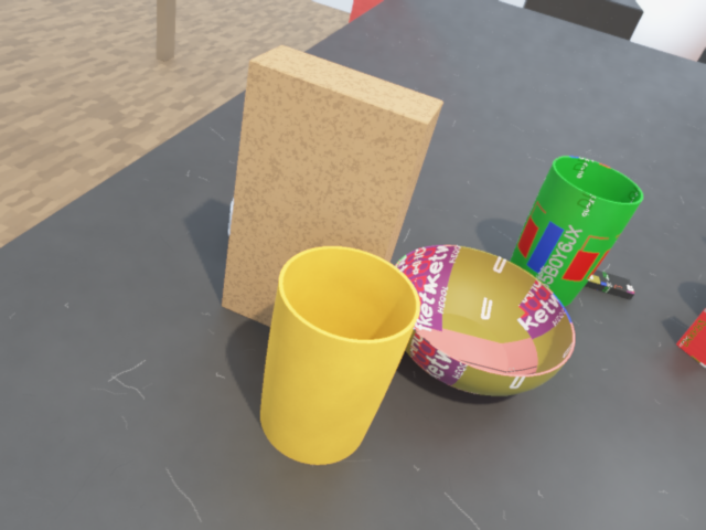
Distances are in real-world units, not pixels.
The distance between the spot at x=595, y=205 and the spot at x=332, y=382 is 27.2 cm.
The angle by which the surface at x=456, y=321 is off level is 0 deg.
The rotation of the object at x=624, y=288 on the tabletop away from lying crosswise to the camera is 11 deg.
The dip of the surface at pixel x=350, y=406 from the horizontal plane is 88 deg.
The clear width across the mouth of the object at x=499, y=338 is 13.3 cm.
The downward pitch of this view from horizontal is 36 deg.
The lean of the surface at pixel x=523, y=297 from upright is 20 deg.
